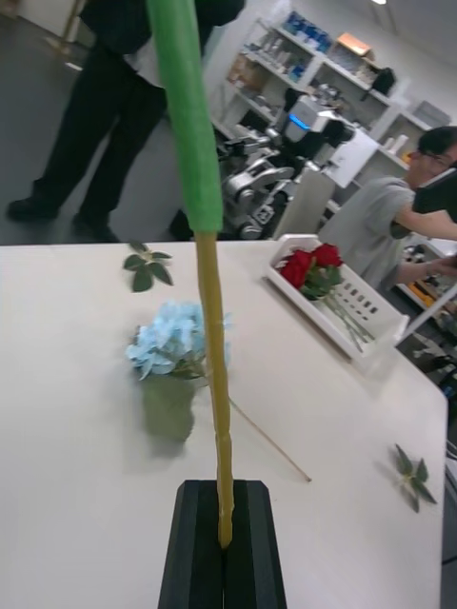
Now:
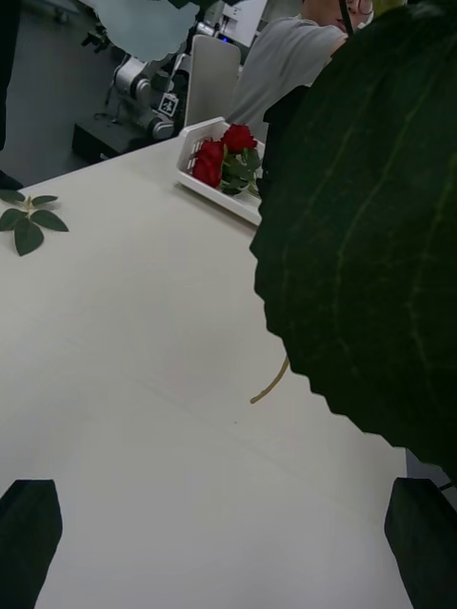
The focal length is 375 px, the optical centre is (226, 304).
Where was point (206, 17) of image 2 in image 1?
[315, 158]
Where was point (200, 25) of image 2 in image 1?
[309, 162]
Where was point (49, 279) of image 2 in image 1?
[150, 317]
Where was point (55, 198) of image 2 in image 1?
[170, 257]
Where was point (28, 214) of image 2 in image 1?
[146, 262]
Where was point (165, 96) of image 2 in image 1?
[263, 207]
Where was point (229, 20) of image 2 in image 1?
[332, 165]
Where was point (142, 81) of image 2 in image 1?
[247, 191]
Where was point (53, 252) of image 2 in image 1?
[157, 298]
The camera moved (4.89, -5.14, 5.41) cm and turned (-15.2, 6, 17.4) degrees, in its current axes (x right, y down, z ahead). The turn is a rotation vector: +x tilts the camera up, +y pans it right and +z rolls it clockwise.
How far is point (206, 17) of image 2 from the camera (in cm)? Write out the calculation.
Same point in image 1: (315, 158)
Lens distortion: too large to triangulate
Depth: about 203.6 cm
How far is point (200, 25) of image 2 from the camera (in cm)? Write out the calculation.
Same point in image 1: (309, 162)
Lens distortion: too large to triangulate
Depth: about 198.7 cm
